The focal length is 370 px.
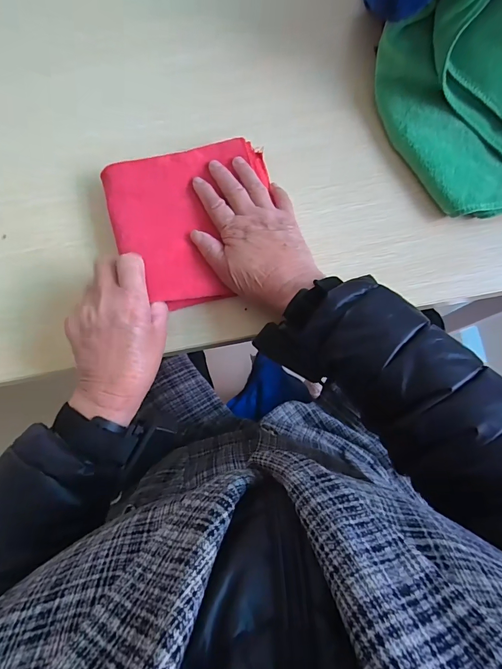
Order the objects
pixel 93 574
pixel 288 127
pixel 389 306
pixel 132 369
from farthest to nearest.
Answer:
pixel 288 127 → pixel 132 369 → pixel 389 306 → pixel 93 574

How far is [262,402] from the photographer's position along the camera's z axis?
1.937ft

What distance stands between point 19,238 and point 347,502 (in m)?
0.42

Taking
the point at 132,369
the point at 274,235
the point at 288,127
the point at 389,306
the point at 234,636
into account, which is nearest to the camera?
the point at 234,636

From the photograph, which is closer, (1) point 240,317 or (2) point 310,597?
(2) point 310,597

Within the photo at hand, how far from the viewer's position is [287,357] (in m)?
0.34

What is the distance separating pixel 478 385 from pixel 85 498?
289 millimetres

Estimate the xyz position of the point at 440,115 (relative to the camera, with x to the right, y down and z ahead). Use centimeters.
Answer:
(19.8, -23.0, 39.2)

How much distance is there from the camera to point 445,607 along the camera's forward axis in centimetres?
13.1

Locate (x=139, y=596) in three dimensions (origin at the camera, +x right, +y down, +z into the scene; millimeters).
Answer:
(-44, 103, 147)

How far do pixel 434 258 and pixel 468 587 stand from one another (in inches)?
12.72

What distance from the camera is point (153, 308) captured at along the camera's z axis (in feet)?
1.12

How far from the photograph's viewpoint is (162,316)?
0.35 meters

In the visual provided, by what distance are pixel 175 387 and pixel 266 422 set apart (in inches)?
5.86

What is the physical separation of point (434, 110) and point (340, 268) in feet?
0.64

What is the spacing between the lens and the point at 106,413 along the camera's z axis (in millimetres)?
306

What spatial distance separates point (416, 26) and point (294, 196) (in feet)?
0.67

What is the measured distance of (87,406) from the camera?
308 millimetres

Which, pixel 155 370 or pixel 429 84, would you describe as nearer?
pixel 155 370

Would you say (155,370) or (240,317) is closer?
(155,370)

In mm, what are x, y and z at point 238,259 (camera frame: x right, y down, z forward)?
(-11, -68, 336)

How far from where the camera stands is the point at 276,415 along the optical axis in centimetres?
47.6

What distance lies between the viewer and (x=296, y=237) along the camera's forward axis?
35.7 centimetres
